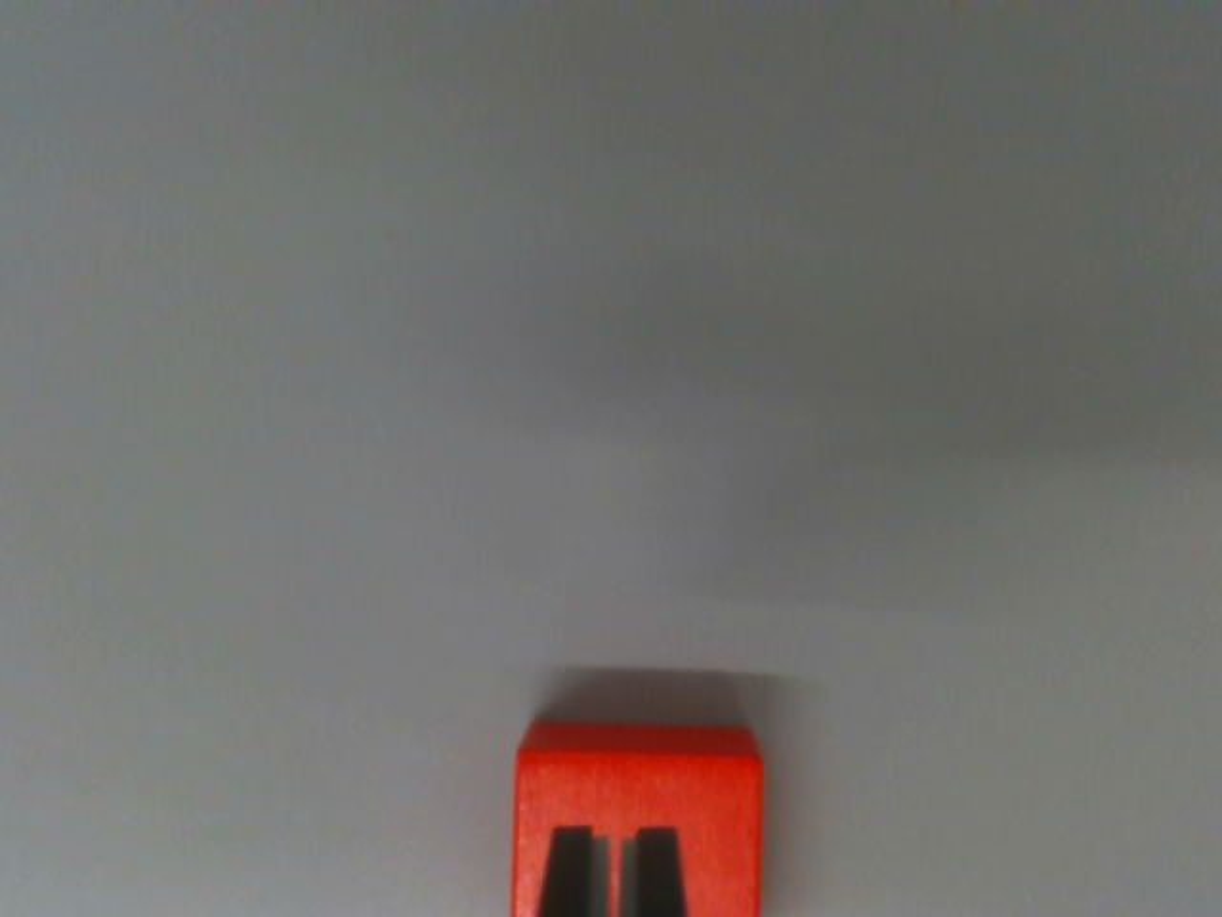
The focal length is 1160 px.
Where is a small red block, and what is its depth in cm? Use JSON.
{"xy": [613, 778], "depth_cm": 20.5}
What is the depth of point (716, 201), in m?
0.222
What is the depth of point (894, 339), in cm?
22.2
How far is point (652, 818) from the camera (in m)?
0.205
